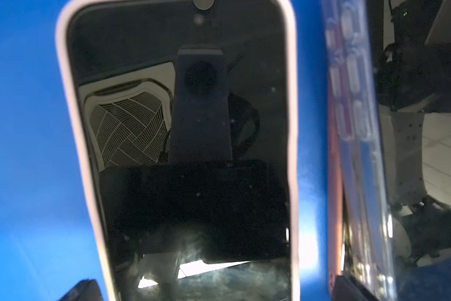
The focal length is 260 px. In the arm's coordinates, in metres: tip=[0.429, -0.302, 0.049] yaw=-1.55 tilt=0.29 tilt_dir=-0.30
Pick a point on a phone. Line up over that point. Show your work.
Phone: pixel (177, 57)
Spot straight below the gripper: (202, 254)
Gap right in the picture ≈ -0.008 m
Gap up in the picture ≈ 0.078 m
Picture right, in the arm's axes = (cos(yaw), sin(yaw)) = (cos(-1.55), sin(-1.55)) = (0.021, -1.000)
Picture up, in the arm's axes = (-sin(yaw), cos(yaw)) = (1.000, 0.021)
Move = gap right * picture right + gap up * picture up = -0.008 * (0.021, -1.000) + 0.078 * (1.000, 0.021) = (0.078, 0.010) m
Target = tip + move = (0.429, -0.302) + (0.078, 0.010) = (0.507, -0.292) m
Length of the move = sqrt(0.078^2 + 0.010^2) = 0.079 m
Already lined up (within 0.02 m)? 0.079 >= 0.02, so no
